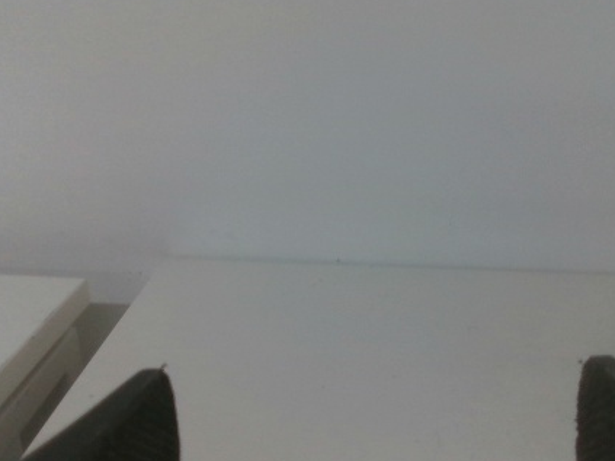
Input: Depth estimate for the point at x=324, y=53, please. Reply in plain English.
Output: The point at x=324, y=53 has a depth from the camera of 585 mm.
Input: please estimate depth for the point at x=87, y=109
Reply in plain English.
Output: The point at x=87, y=109 sits 628 mm from the camera.
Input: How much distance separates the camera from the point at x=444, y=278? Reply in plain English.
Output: Measured from the camera, the point at x=444, y=278 is 636 mm away.
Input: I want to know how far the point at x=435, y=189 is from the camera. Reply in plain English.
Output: The distance from the camera to the point at x=435, y=189 is 623 mm.
